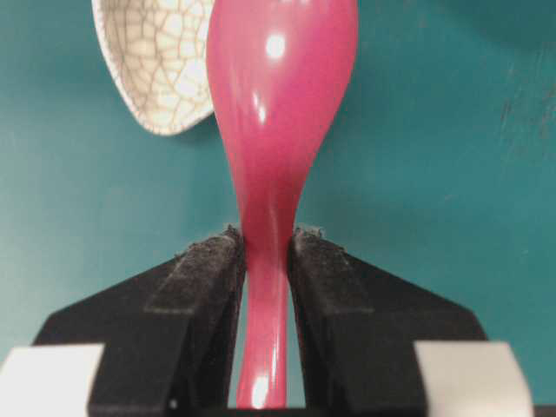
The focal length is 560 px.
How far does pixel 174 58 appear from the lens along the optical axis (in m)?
0.192

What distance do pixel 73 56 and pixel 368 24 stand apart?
11.3 centimetres

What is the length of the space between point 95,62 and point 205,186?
0.201ft

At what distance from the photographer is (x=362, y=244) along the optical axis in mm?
265

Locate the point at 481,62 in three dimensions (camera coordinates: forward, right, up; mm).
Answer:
(250, 92, 69)

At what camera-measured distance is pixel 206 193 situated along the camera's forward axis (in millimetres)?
226

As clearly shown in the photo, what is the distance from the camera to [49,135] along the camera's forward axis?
0.642 ft

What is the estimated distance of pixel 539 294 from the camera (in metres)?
0.322

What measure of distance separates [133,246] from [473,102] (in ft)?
0.535

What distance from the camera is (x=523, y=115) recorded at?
10.60 inches

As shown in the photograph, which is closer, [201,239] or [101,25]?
[101,25]

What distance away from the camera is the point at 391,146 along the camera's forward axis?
25.0cm

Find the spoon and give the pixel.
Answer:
[277, 131]

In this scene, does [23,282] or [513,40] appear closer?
[23,282]

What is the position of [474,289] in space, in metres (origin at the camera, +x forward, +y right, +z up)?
(0.302, 0.107, -0.039)

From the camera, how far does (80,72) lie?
7.56 inches

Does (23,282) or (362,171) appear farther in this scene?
(362,171)

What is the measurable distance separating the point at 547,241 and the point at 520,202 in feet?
0.117
